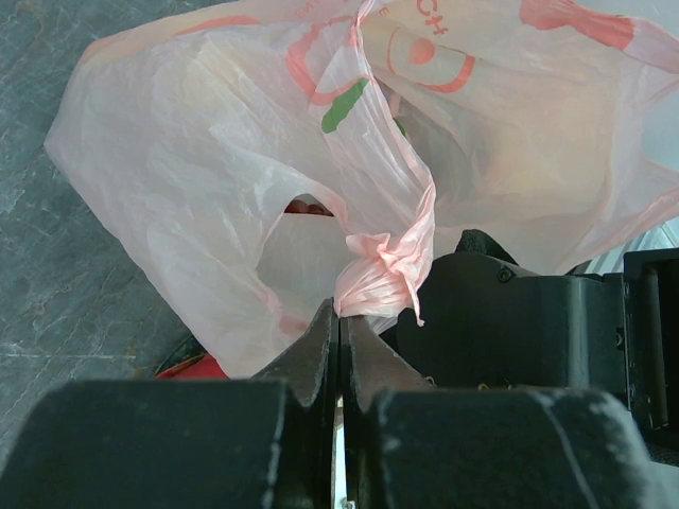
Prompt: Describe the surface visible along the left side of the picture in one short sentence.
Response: It is a dark grey, stone-like surface with faint lighter lines.

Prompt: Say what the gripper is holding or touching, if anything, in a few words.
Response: The knotted handle of a plastic bag

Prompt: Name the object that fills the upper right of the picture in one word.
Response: Bag

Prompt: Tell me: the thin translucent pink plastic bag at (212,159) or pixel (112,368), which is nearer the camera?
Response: the thin translucent pink plastic bag at (212,159)

